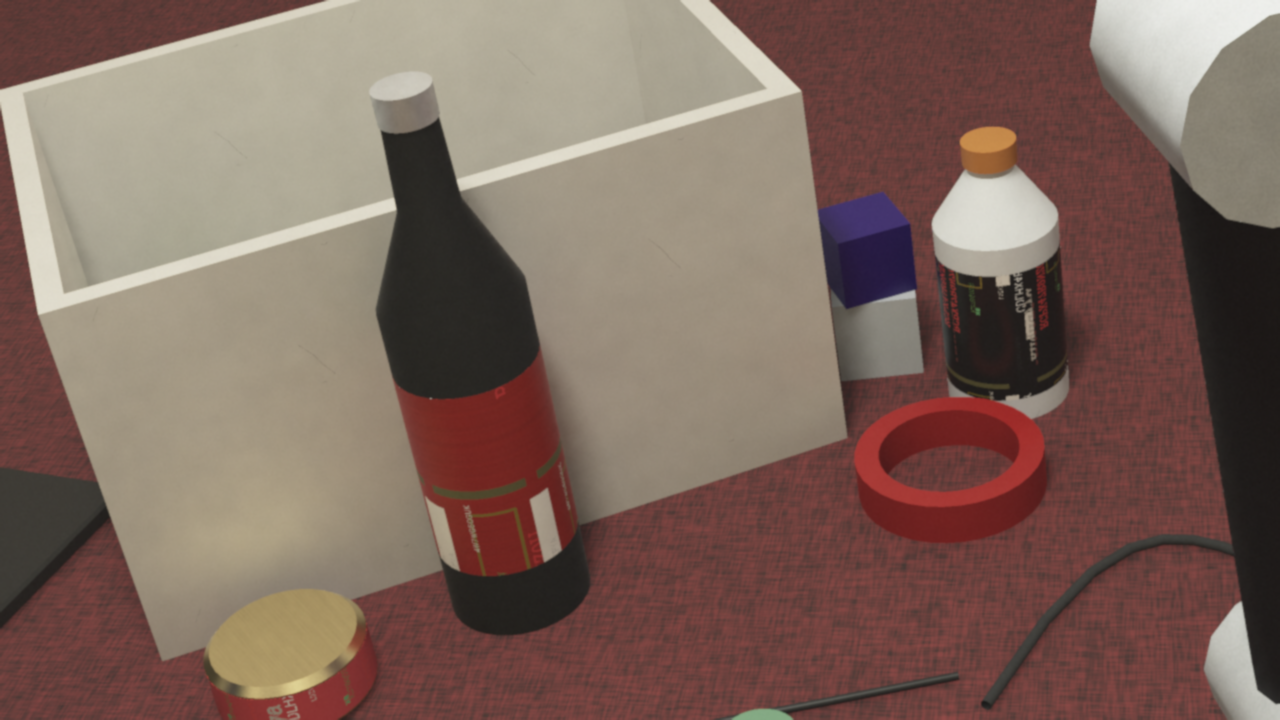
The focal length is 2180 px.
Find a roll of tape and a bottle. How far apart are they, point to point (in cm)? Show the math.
Roll of tape: pixel (951, 507), depth ≈ 113.9 cm
Bottle: pixel (472, 387), depth ≈ 106.3 cm
Offset across the image ≈ 25.2 cm
Depth offset = 113.9 - 106.3 = 7.6 cm
Total distance = sqrt(offset across the image^2 + depth offset^2) = sqrt(25.2^2 + 7.6^2) = 26.3 cm
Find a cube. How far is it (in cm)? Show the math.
Location: (867, 250)
Edge pixels: (854, 200), (881, 299)
Span in pixels = sqrt((881 - 854)^2 + (299 - 200)^2) = 103 px
Actual span ≈ 6.0 cm
Depth = focal length * actual span / span in pixels = 2180 * 6.0 / 103 = 127.0 cm
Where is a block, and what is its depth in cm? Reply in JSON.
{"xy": [878, 337], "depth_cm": 128.0}
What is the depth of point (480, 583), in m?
1.129
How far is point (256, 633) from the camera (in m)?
1.123
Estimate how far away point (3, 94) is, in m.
1.301
